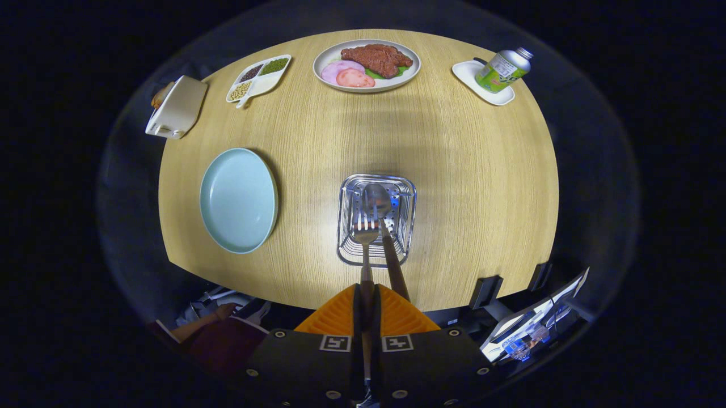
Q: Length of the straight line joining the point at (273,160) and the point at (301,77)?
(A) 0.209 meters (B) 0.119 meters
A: A
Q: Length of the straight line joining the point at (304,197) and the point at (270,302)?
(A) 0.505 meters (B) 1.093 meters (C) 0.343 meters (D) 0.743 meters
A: C
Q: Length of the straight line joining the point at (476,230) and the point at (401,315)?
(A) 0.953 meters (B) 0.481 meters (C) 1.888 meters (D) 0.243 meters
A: D
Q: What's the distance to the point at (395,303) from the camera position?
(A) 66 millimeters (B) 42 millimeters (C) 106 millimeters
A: C
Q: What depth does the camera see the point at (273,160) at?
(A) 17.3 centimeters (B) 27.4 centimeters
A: B
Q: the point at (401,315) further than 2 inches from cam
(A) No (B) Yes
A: B
